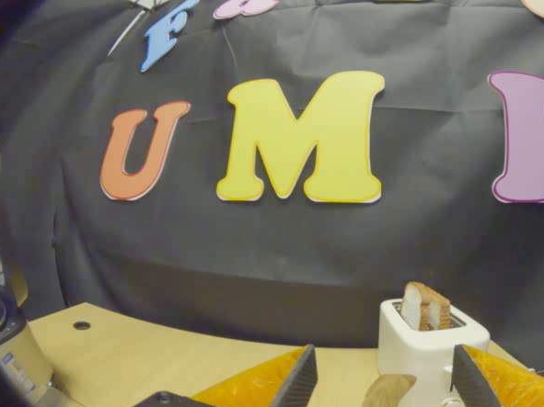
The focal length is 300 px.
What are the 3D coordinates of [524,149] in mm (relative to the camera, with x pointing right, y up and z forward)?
(447, 137, 412)

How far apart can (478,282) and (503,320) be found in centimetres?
11.9

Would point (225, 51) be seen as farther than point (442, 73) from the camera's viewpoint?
Yes

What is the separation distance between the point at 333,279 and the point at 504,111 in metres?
0.502

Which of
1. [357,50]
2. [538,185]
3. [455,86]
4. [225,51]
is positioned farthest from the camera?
[225,51]

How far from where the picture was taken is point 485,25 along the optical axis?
0.457m

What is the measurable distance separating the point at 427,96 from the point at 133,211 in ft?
2.434

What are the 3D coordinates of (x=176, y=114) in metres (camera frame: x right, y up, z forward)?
(-0.264, 0.259, 0.733)

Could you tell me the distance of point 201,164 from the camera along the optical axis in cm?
68.1

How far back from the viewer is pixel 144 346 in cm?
56.6

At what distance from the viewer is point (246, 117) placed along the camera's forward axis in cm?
65.3

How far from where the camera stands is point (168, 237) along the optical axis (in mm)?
687

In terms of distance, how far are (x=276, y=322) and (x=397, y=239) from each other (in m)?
0.313

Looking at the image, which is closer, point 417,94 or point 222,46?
point 417,94

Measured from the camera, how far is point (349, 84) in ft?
1.866

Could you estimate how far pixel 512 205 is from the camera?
1.386 ft

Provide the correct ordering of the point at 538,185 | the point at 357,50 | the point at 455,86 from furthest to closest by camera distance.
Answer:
1. the point at 357,50
2. the point at 455,86
3. the point at 538,185

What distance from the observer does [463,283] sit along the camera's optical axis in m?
0.457

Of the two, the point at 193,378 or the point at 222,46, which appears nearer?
the point at 193,378

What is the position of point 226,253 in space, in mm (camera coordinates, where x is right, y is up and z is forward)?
(-98, -112, 626)

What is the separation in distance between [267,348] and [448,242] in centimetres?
44.2

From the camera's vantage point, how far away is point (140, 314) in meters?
0.728

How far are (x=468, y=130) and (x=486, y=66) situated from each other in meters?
0.187
